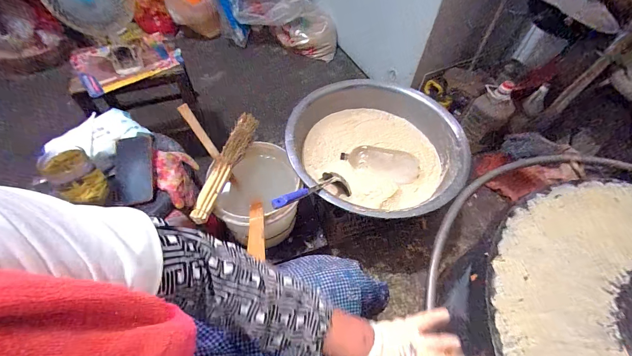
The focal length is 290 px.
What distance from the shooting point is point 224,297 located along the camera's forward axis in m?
0.310

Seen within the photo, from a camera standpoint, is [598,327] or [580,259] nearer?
[598,327]

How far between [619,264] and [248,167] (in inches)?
34.26

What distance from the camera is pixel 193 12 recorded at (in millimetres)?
1757

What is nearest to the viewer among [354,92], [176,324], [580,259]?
[176,324]

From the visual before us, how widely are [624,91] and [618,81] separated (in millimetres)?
38

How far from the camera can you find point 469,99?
1.277 metres

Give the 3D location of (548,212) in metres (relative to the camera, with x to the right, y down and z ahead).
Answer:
(0.454, 0.067, 0.559)

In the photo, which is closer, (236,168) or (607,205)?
(607,205)

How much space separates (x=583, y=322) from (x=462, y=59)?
3.932 ft

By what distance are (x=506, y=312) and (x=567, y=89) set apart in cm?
100.9

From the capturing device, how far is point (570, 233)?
53.6cm

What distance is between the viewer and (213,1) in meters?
1.725

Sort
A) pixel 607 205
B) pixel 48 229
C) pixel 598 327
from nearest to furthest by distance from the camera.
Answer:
pixel 48 229
pixel 598 327
pixel 607 205

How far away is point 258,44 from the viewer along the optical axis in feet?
5.897

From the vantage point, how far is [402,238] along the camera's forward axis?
1.042 metres

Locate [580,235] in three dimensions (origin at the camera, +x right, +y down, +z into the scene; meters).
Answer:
(0.495, 0.107, 0.535)

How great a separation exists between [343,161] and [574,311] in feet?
2.061

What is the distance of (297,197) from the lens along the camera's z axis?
648mm

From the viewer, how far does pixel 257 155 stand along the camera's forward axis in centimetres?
88.1

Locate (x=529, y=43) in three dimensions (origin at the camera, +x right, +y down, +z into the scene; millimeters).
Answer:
(928, -587, 1246)

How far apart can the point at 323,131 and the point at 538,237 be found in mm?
649

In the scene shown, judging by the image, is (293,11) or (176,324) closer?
(176,324)
